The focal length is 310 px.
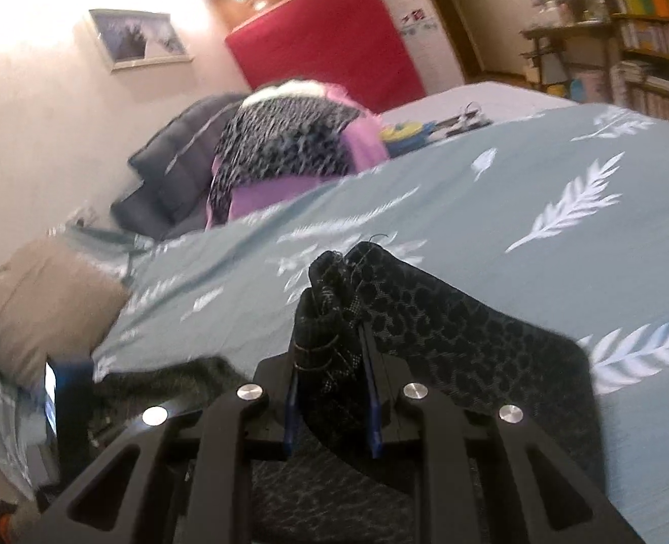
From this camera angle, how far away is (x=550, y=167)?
17.39 inches

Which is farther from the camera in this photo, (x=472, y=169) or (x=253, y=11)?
(x=253, y=11)

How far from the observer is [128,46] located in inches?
53.63

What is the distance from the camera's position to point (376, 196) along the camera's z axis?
2.074ft

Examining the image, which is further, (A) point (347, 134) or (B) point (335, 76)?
(B) point (335, 76)

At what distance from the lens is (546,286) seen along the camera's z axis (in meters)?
0.290

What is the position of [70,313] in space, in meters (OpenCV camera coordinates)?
(-0.679, 0.119, 0.586)

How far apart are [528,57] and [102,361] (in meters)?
4.112

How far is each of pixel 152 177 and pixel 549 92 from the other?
11.387 feet

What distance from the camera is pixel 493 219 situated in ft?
1.383

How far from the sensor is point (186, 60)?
2.027 metres

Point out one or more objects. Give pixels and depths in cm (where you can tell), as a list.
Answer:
- beige pillow (44, 298)
- bedspread (587, 252): 28.6 cm
- cloth (460, 329)

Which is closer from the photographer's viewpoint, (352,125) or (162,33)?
(352,125)

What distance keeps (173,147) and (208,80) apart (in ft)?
5.002

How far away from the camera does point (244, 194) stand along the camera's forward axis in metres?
1.126

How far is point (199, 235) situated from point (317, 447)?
31.04 inches

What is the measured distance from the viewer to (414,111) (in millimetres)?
1985

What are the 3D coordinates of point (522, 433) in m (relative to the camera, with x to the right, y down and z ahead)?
(0.045, 0.040, 0.058)
